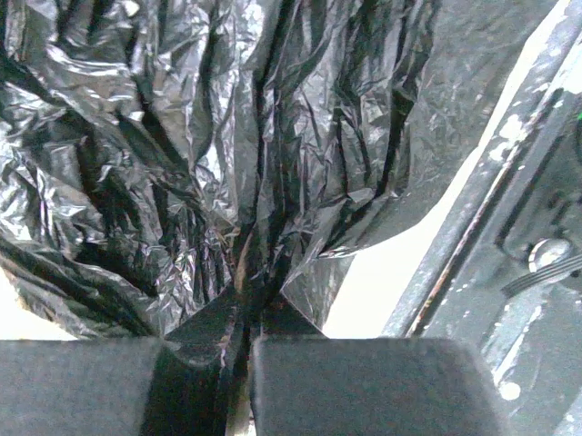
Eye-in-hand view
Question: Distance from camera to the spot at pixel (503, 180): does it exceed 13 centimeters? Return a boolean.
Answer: true

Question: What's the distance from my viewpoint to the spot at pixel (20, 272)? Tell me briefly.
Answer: From where the picture was taken, the spot at pixel (20, 272) is about 0.177 meters away.

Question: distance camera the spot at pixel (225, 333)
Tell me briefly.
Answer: The spot at pixel (225, 333) is at a depth of 0.080 meters.

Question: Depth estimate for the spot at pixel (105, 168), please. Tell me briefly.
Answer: From the viewpoint of this photo, the spot at pixel (105, 168) is 0.197 meters away.

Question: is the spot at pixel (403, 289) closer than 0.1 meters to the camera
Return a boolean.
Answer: false

